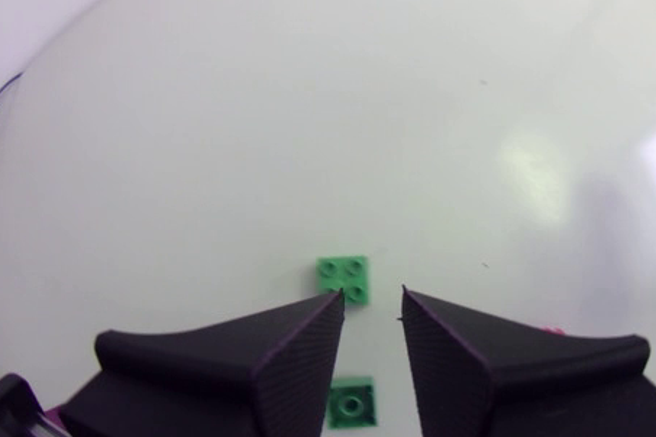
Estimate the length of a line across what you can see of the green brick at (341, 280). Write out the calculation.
Actual size ≈ 3.1 cm
Edges: (317, 280), (367, 280)
Apparent size = 367 - 317 = 50 px
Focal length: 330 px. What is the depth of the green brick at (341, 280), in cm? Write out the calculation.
Distance = focal length * actual size / apparent size = 330 * 3.1 / 50 = 20.5 cm
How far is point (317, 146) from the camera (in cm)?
24.3
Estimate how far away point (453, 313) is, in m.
0.084
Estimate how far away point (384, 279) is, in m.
0.219
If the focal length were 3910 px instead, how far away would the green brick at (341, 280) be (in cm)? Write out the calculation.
Distance = focal length * actual size / apparent size = 3910 * 3.1 / 50 = 242.4 cm
